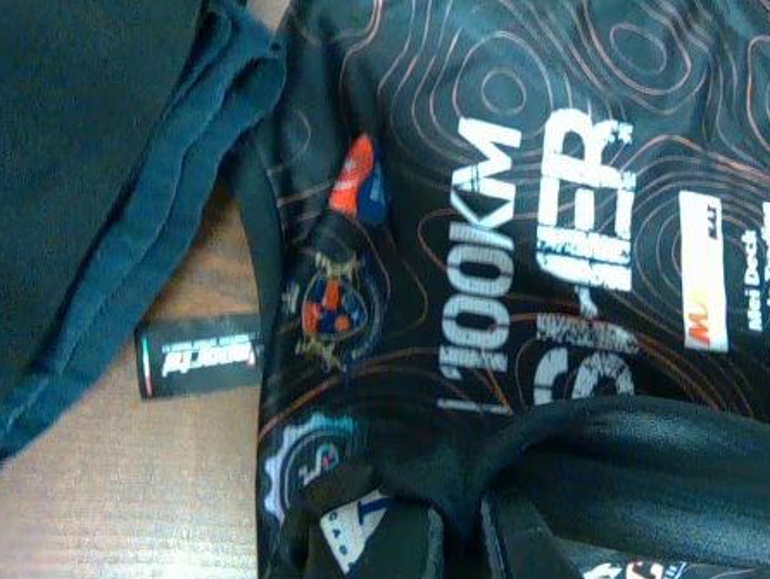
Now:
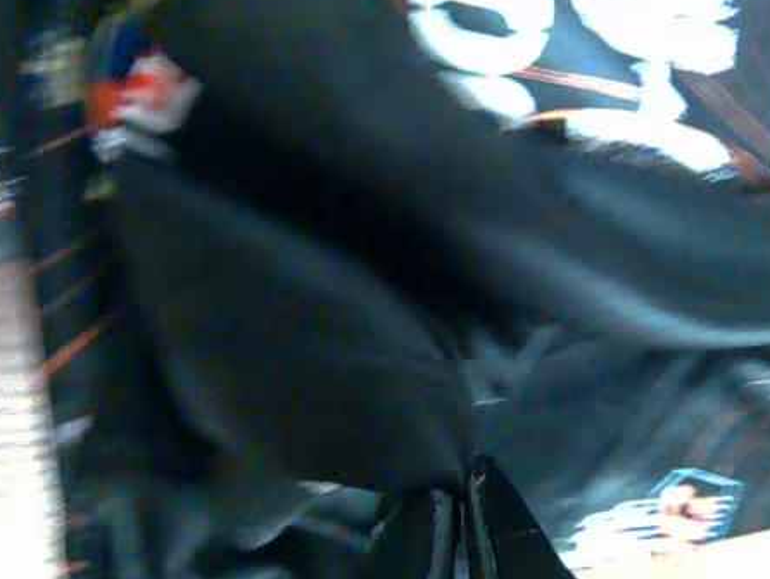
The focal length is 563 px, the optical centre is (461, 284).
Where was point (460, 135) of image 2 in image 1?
[472, 327]
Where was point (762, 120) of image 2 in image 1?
[668, 315]
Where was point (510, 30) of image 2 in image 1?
[499, 274]
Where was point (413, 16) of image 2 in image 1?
[448, 270]
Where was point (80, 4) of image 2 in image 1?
[303, 274]
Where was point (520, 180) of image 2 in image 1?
[508, 351]
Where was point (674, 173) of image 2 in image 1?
[608, 348]
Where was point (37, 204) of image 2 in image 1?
[272, 359]
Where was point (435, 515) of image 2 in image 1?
on the gripper
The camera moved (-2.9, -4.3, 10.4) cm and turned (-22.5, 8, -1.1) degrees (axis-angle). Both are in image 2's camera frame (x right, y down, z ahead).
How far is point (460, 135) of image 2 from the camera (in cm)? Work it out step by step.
Same point in image 1: (472, 327)
Lens distortion: small
With the camera's turn undone = (472, 327) rotated by (22.5, -8, 1.1) degrees = (392, 98)
Shift in x = 392 - 460 = -68 px
Pixels from centre = 392 - 461 = -69 px
Depth = (focal length * move right - pixels from centre * move ahead) / shift = (563 * (-2.9) - (-69) * 10.4) / (-68) = (-1632.7 - (-717.6)) / (-68) = -915.1 / (-68) = 13.5 cm
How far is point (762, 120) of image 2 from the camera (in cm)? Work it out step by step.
Same point in image 1: (668, 315)
Lens distortion: small
With the camera's turn undone = (668, 315) rotated by (22.5, -8, 1.1) degrees = (592, 93)
Shift in x = 592 - 762 = -170 px
Pixels from centre = 592 - 461 = 131 px
Depth = (focal length * move right - pixels from centre * move ahead) / shift = (563 * (-2.9) - 131 * 10.4) / (-170) = (-1632.7 - 1362.4) / (-170) = -2995.1 / (-170) = 17.6 cm
